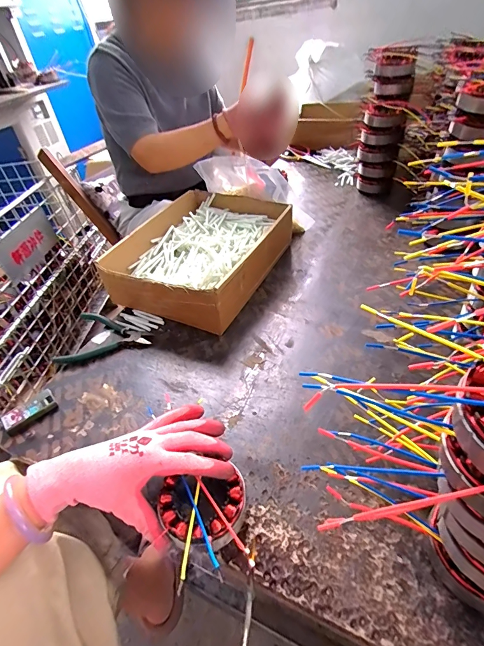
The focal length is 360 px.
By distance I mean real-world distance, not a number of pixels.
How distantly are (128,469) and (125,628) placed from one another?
66.9cm

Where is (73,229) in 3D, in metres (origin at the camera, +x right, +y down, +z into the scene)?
(-0.597, -0.331, 1.265)

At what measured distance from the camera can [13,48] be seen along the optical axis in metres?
1.40

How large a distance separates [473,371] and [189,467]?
0.26 metres

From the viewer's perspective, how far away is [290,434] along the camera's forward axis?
436 mm

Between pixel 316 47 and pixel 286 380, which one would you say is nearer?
pixel 286 380

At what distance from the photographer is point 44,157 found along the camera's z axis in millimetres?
1078

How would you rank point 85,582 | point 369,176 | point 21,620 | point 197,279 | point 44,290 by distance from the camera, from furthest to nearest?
point 44,290 > point 369,176 > point 197,279 > point 85,582 > point 21,620

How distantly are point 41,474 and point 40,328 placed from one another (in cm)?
90.4

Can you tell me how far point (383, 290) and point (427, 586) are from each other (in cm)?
42.3

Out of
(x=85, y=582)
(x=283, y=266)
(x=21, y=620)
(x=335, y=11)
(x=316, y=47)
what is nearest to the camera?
(x=21, y=620)

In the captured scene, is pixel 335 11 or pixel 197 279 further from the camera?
pixel 335 11

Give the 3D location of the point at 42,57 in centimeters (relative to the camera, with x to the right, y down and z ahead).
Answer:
(-90.7, -120.8, 162.0)

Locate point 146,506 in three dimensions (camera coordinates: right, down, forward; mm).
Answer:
(-91, 176, 344)

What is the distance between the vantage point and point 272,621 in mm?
624

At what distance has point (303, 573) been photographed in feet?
1.09

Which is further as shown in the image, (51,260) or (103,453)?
(51,260)

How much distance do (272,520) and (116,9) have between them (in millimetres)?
1063

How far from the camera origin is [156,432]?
1.261 ft

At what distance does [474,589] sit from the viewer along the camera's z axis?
0.28m

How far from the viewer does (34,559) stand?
369 millimetres

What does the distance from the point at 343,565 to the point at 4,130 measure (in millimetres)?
1934

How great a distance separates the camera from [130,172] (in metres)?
0.97
